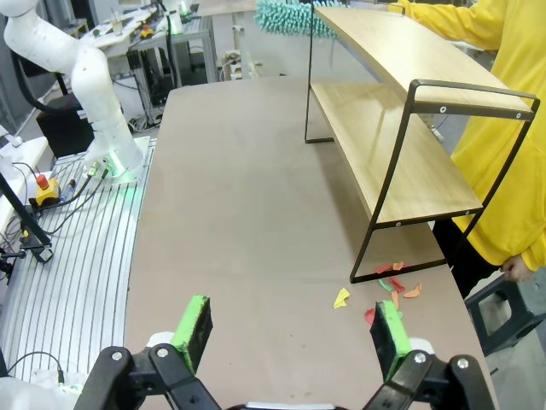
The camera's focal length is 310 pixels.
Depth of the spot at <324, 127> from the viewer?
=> Looking through the camera, the spot at <324, 127> is about 77.5 centimeters away.
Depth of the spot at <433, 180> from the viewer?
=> Looking through the camera, the spot at <433, 180> is about 38.8 centimeters away.
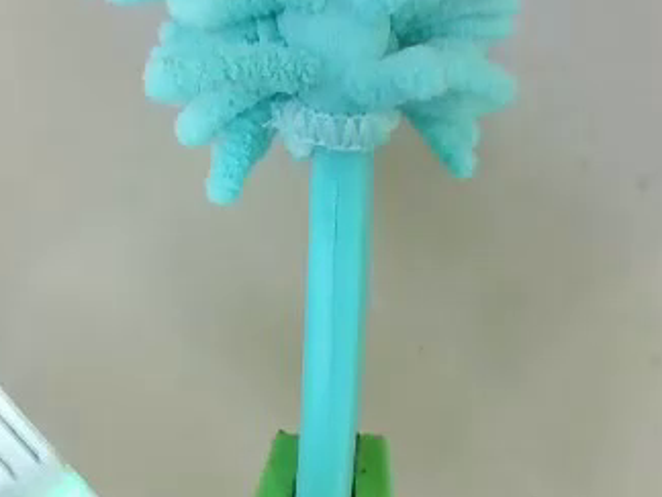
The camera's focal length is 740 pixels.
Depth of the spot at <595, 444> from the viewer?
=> Looking through the camera, the spot at <595, 444> is about 31.4 centimeters away.
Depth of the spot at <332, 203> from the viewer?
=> Looking through the camera, the spot at <332, 203> is about 11.1 centimeters away.
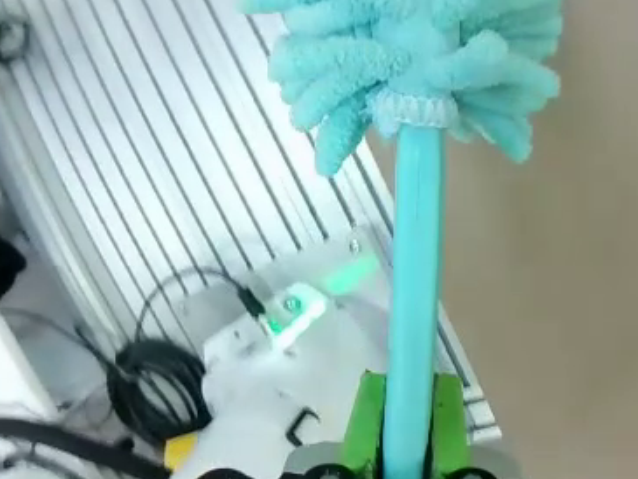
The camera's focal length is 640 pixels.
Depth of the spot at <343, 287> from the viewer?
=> Looking through the camera, the spot at <343, 287> is about 51.8 centimeters away.
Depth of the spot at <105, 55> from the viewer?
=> Looking through the camera, the spot at <105, 55> is about 52.6 centimeters away.
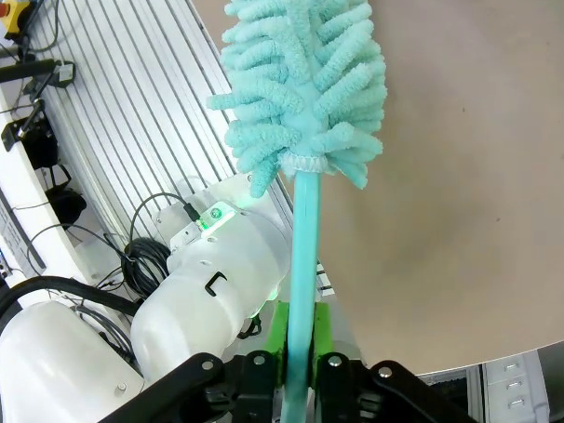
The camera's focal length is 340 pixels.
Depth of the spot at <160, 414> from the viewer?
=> Looking through the camera, the spot at <160, 414> is about 7.4 centimeters away.
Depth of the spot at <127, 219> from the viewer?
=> Looking through the camera, the spot at <127, 219> is about 58.5 centimeters away.
